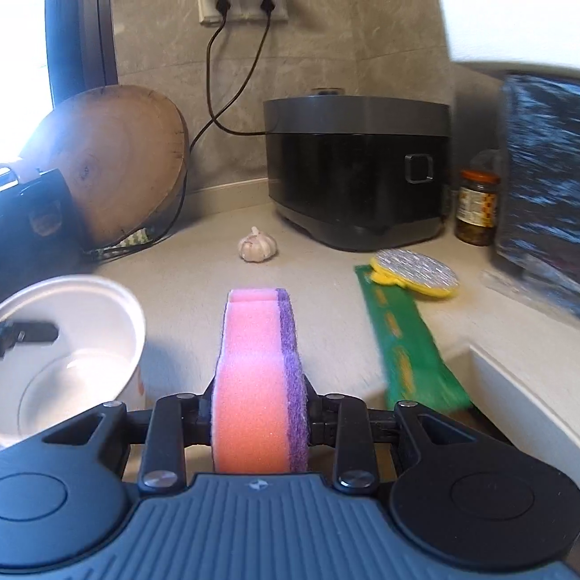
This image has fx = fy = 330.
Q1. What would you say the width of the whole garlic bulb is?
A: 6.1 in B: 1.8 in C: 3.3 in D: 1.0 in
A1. B

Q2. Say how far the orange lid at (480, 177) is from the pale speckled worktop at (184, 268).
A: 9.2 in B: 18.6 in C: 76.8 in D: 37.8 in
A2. B

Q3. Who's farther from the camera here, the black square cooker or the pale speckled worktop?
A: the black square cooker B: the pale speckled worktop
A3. B

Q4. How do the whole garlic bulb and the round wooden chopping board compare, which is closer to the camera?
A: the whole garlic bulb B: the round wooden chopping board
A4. A

